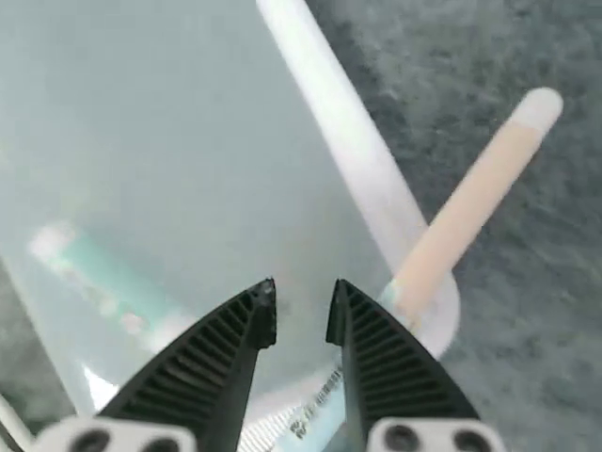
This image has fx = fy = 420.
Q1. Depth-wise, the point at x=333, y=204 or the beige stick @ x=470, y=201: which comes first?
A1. the beige stick @ x=470, y=201

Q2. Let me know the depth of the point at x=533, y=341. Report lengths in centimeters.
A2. 15.1 cm

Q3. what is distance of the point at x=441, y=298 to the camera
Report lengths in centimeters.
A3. 15.6 cm

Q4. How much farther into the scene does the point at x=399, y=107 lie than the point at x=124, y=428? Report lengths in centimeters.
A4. 8.5 cm

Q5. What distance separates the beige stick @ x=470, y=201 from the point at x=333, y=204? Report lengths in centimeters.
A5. 5.0 cm

